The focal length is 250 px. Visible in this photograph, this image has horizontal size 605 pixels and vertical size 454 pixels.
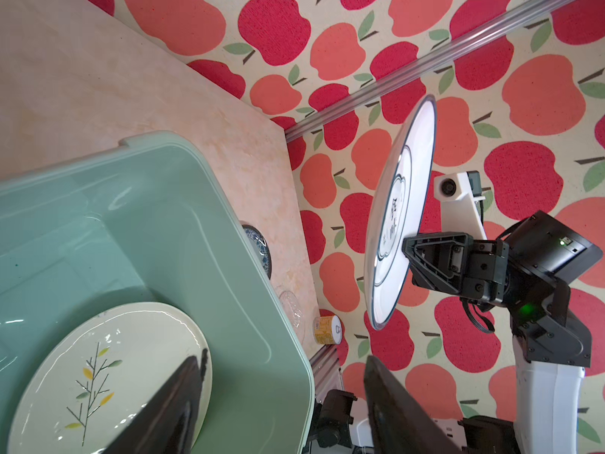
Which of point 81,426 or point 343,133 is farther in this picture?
point 343,133

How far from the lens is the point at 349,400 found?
554 mm

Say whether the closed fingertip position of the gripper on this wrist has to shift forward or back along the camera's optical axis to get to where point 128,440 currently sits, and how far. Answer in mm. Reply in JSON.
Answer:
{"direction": "back", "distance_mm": 39}

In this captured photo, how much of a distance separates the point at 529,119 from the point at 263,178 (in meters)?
0.682

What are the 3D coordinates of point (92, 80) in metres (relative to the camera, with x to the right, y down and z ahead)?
(-0.315, -0.206, 0.353)

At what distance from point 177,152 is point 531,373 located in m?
0.489

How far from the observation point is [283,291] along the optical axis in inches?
26.55

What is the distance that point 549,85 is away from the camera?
652 millimetres

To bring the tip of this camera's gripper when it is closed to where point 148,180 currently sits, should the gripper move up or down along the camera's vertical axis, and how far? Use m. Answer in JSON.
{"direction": "up", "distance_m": 0.097}

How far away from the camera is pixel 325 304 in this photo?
90.4 centimetres

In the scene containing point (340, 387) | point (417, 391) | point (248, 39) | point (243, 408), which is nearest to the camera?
point (243, 408)

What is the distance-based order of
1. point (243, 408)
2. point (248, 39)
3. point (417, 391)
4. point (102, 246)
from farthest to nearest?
point (417, 391) → point (248, 39) → point (243, 408) → point (102, 246)

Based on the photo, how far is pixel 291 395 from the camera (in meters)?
0.352

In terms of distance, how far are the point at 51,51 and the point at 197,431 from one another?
53.0 centimetres

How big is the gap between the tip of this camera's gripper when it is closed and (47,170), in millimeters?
182

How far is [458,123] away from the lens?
734 millimetres

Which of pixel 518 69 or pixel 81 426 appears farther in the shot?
pixel 518 69

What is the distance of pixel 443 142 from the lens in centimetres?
75.0

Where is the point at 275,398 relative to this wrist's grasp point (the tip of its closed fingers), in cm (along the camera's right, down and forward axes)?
(-3.3, 17.6, 26.2)

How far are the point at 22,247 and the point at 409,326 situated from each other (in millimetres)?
851

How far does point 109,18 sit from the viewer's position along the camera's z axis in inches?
15.66

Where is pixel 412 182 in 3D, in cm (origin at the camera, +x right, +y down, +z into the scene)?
(9.8, -3.8, 23.7)

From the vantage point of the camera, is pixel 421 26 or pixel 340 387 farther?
pixel 340 387

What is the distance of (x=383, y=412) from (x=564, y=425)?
456 mm

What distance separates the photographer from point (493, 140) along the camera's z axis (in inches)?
27.53

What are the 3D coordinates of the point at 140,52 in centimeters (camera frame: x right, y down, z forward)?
(-29.8, -30.0, 43.8)

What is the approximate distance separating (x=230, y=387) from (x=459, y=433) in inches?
15.94
